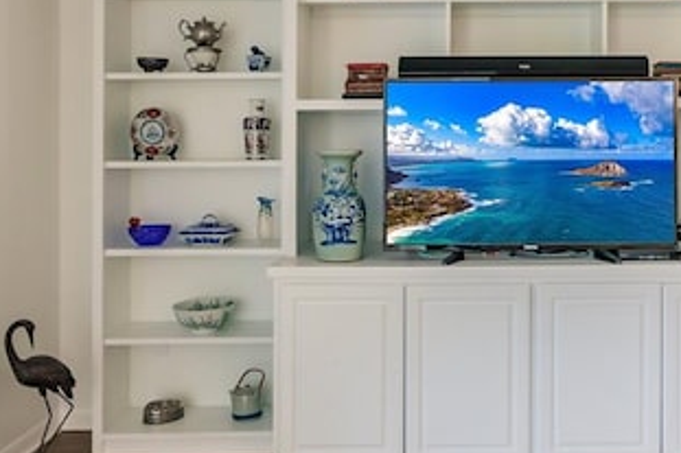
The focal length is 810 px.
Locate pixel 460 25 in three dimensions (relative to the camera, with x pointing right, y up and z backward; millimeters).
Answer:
(524, 876, -3408)

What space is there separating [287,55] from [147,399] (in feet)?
5.49

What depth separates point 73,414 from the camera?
12.7ft

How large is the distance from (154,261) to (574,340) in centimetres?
187

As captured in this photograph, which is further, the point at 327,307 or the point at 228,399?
the point at 228,399

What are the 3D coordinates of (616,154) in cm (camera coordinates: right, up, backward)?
(105, 27, -297)

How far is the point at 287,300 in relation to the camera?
3135 mm

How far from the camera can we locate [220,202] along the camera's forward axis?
3694 millimetres

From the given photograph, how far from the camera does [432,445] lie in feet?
10.2

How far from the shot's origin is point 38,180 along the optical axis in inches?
140

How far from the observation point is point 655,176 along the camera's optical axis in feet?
9.73

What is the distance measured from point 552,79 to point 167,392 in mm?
2185

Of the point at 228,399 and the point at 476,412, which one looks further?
the point at 228,399

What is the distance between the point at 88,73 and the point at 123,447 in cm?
160

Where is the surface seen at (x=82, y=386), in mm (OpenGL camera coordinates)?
(-1143, -702, -3879)

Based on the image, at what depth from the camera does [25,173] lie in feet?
11.4

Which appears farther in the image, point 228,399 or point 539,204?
point 228,399

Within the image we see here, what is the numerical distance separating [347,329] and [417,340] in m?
0.27

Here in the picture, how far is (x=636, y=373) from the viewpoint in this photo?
3.00 meters

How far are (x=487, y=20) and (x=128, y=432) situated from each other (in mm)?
2288

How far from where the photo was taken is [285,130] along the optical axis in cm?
327
